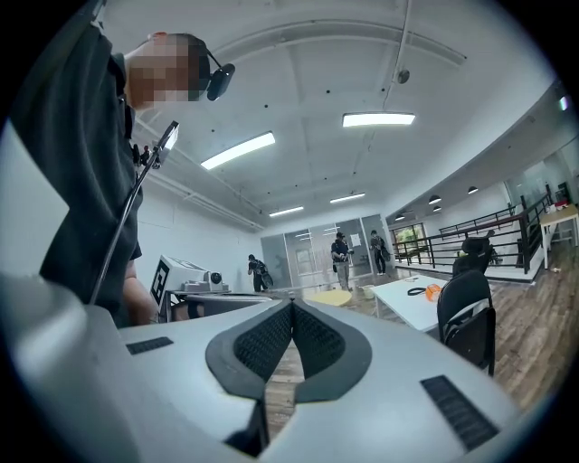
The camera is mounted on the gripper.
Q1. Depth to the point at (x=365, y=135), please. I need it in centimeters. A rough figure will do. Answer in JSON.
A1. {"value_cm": 263}

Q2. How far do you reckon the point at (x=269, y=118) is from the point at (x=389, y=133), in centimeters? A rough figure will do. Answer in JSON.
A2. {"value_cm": 280}

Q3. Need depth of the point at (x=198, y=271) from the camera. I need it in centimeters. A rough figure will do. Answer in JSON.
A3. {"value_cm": 21}

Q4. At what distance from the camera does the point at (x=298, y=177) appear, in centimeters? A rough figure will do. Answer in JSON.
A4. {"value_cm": 409}

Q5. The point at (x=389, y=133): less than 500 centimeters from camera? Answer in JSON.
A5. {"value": true}

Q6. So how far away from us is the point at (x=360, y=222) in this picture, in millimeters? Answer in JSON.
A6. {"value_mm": 5125}

